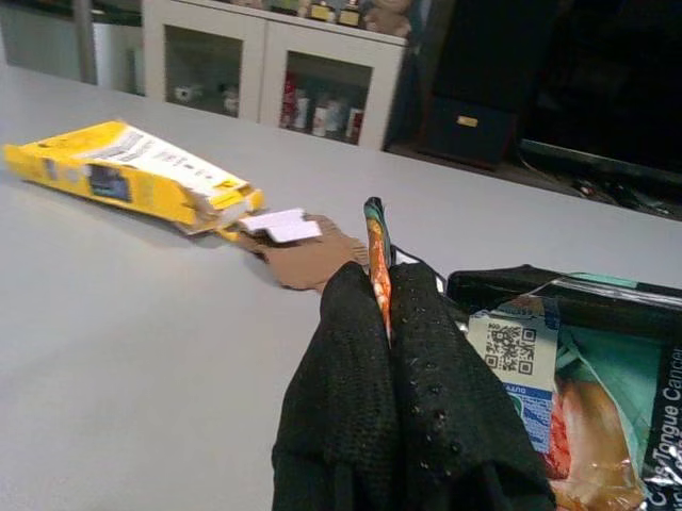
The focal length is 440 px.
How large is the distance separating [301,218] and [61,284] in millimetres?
190

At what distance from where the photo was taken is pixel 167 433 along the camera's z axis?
19.2 centimetres

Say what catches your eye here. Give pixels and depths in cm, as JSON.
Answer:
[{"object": "wrapper", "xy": [581, 373], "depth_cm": 10.0}]

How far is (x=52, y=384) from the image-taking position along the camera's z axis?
205mm

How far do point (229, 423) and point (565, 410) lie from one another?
15.3 cm

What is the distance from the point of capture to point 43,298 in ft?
0.84

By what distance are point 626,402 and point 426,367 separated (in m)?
0.07

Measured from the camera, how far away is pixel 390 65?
1.08m

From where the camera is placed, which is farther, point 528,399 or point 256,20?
point 256,20

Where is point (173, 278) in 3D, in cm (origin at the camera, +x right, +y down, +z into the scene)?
(-11.5, 1.6, 29.7)

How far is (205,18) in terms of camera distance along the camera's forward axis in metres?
1.13

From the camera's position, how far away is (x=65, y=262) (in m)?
0.29

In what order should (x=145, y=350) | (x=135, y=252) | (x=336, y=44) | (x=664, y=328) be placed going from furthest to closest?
(x=336, y=44), (x=135, y=252), (x=145, y=350), (x=664, y=328)

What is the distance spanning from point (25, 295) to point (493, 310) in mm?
272

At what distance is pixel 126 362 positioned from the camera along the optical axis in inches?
8.81

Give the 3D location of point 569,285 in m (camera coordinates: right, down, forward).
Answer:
(0.055, 0.007, 0.101)

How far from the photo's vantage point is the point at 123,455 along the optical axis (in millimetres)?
180

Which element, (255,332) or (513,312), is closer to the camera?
(513,312)
